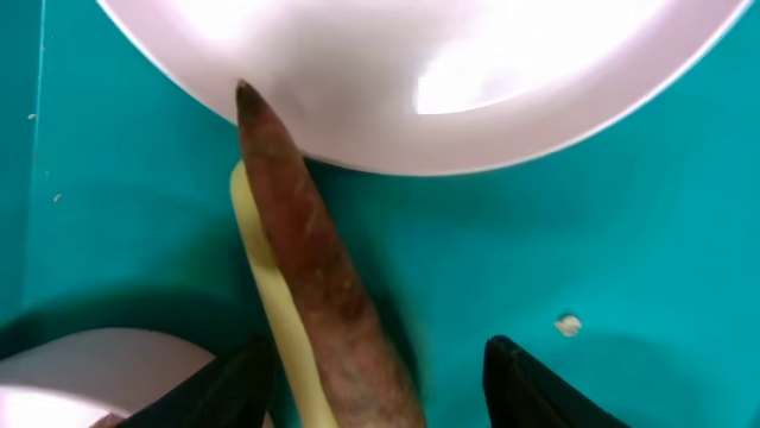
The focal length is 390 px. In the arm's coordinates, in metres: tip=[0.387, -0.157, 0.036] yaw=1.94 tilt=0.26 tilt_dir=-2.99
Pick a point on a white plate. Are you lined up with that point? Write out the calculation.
White plate: at (476, 82)
Going straight down, the gripper lands at: (375, 336)
Error right in the picture ~ 0.029 m
Error up in the picture ~ 0.067 m
Picture right, in the arm's axes = (cos(yaw), sin(yaw)) = (cos(1.94), sin(1.94)) = (-0.361, 0.933)
Picture up, in the arm's axes = (-sin(yaw), cos(yaw)) = (-0.933, -0.361)
Move = error right * picture right + error up * picture up = 0.029 * (-0.361, 0.933) + 0.067 * (-0.933, -0.361) = (-0.073, 0.003) m
New position = tip + move = (0.387, -0.157) + (-0.073, 0.003) = (0.314, -0.154) m
Length of the move = sqrt((-0.073)**2 + 0.003**2) = 0.073 m
Lined up (within 0.02 m)? 0.073 >= 0.02, so no
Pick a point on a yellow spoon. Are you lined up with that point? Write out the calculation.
Yellow spoon: at (279, 321)
Going straight down, the gripper lands at: (375, 336)
Error right in the picture ~ -0.029 m
Error up in the picture ~ -0.003 m
Picture right, in the arm's axes = (cos(yaw), sin(yaw)) = (cos(1.94), sin(1.94)) = (-0.361, 0.933)
Picture up, in the arm's axes = (-sin(yaw), cos(yaw)) = (-0.933, -0.361)
Move = error right * picture right + error up * picture up = -0.029 * (-0.361, 0.933) + (-0.003) * (-0.933, -0.361) = (0.013, -0.026) m
New position = tip + move = (0.387, -0.157) + (0.013, -0.026) = (0.400, -0.183) m
Length of the move = sqrt(0.013**2 + (-0.026)**2) = 0.029 m
Lined up (within 0.02 m)? 0.029 >= 0.02, so no
